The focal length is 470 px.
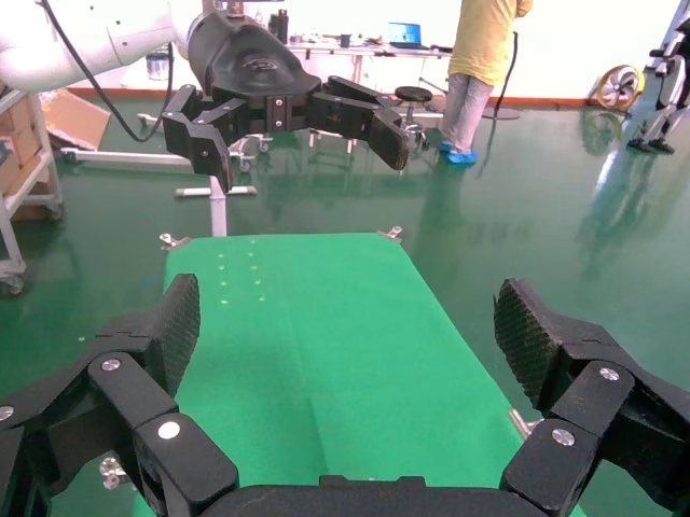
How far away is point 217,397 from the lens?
754 millimetres

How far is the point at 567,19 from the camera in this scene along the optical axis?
474.1 cm

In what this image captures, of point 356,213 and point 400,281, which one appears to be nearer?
point 400,281

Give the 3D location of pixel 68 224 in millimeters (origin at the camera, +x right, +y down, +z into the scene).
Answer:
(-1382, -170, 2270)

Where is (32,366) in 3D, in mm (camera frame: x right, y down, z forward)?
(-1021, 355, 1471)

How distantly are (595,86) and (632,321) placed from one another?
12.802 ft

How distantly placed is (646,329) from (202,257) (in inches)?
78.28

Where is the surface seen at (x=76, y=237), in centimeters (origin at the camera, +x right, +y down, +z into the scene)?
(-128.3, -10.0, 217.0)

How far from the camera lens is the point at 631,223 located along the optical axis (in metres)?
2.967

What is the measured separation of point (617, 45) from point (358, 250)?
16.795ft

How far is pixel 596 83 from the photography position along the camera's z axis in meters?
5.130

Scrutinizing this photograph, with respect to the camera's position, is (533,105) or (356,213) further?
(533,105)

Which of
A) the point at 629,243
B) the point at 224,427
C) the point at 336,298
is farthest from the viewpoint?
the point at 629,243

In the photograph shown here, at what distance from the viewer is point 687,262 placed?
2.615m

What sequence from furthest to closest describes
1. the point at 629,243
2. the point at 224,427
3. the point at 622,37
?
the point at 622,37 → the point at 629,243 → the point at 224,427

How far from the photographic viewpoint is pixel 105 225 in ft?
7.542

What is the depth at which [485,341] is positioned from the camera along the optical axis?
1.982 meters

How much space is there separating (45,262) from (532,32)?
478.0 centimetres

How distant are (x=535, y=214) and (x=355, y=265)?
2.233 meters

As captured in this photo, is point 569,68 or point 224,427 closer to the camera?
point 224,427

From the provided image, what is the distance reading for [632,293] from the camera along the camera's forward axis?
234.7 centimetres

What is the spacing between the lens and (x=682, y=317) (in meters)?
2.219

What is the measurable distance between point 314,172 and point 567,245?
5.637 feet
